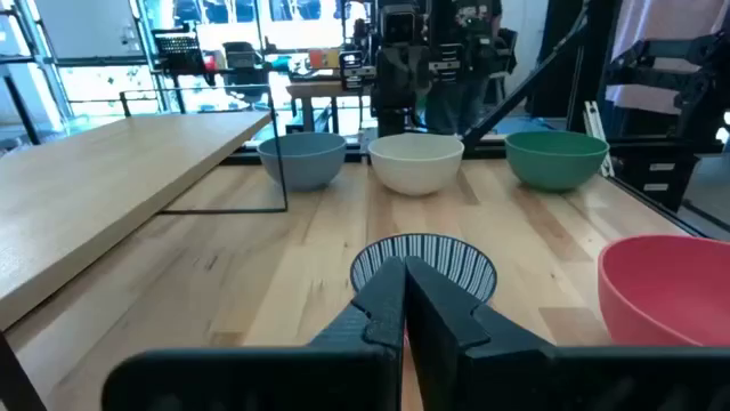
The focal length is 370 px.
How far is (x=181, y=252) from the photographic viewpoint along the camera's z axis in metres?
0.47

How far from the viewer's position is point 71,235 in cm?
19.1

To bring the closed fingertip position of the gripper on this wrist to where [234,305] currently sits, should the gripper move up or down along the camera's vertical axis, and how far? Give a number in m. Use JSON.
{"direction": "down", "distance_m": 0.080}

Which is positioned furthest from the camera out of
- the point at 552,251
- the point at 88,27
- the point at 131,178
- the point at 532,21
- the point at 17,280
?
the point at 88,27

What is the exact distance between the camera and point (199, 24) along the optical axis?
3.95m

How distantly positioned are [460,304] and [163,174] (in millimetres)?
273

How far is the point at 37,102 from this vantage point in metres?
4.08

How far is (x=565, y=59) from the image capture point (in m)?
0.66

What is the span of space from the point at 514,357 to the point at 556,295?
15.59 inches

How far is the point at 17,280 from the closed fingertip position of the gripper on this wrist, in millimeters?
166

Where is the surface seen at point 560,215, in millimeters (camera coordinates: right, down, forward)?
(278, 9, 530)

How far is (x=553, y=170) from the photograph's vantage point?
554 mm

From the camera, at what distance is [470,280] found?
33.7 centimetres

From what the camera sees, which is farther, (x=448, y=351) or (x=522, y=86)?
(x=522, y=86)

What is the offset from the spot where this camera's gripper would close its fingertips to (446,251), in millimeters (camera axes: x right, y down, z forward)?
(65, 22, 247)

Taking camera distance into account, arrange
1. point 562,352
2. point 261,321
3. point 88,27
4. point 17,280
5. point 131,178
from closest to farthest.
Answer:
point 562,352 → point 17,280 → point 131,178 → point 261,321 → point 88,27

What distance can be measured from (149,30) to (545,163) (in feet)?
15.55

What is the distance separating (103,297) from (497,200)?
1.750 ft

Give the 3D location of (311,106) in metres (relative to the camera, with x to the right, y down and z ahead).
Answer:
(-0.353, -0.641, 2.315)

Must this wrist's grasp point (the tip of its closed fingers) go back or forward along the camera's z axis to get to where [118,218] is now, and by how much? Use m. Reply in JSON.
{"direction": "forward", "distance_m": 0.099}

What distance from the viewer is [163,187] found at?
253mm

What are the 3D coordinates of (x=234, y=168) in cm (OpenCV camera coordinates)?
(-28.2, -8.6, 77.6)

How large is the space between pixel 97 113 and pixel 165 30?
133.7cm

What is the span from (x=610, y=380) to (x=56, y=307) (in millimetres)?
487

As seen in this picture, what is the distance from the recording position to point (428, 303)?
0.08 meters

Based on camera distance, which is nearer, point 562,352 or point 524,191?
point 562,352

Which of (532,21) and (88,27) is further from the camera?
(88,27)
